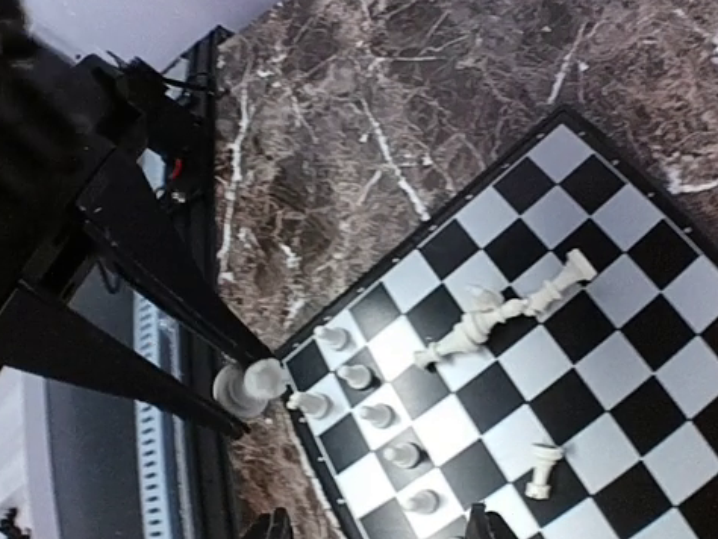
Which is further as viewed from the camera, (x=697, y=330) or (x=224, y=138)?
(x=224, y=138)

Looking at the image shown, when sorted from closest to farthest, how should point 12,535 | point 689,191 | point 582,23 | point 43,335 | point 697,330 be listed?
point 43,335, point 697,330, point 689,191, point 582,23, point 12,535

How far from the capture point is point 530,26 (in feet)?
1.242

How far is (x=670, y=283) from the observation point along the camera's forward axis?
0.246 meters

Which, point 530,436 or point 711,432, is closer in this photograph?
point 711,432

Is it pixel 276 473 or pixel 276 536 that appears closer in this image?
pixel 276 536

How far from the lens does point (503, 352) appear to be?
28.6 centimetres

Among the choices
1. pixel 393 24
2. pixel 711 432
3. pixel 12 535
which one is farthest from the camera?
pixel 12 535

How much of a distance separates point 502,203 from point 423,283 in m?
0.072

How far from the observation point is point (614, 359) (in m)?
0.250

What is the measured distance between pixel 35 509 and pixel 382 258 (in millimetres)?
500

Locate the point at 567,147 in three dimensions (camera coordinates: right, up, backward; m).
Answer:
(0.133, 0.078, -0.308)

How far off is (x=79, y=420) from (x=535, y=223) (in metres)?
0.524

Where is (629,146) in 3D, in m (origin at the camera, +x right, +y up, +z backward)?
(0.176, 0.081, -0.301)

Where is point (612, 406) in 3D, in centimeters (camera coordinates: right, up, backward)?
(13.2, -7.1, -24.2)

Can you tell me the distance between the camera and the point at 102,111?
129 mm

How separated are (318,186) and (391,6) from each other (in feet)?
0.694

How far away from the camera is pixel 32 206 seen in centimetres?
11.2

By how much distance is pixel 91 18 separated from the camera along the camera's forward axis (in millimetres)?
631

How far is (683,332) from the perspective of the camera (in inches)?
9.19

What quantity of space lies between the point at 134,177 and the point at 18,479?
0.610 metres

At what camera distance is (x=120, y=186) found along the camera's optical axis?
12.3cm

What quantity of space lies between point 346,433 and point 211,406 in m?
0.197
